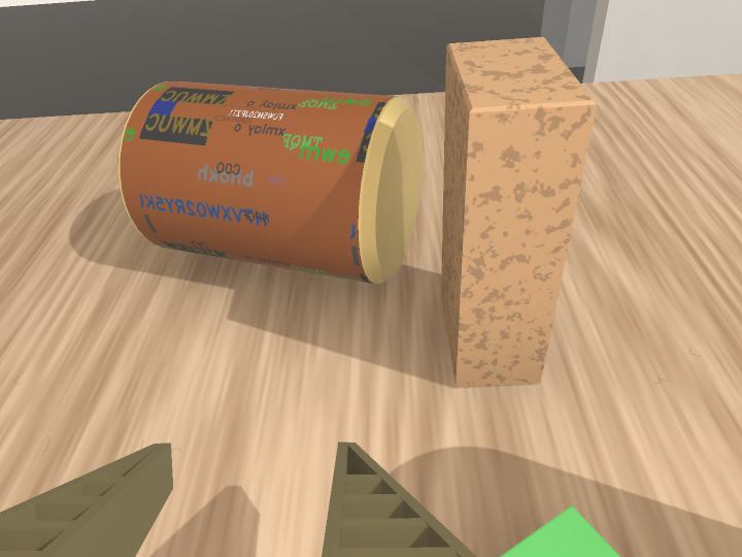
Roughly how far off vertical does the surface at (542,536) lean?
89 degrees.

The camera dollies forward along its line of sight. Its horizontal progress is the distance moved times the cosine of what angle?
40 degrees.

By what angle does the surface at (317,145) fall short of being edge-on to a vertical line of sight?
53 degrees.

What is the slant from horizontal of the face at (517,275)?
90 degrees.

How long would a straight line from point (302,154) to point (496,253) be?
3 in.

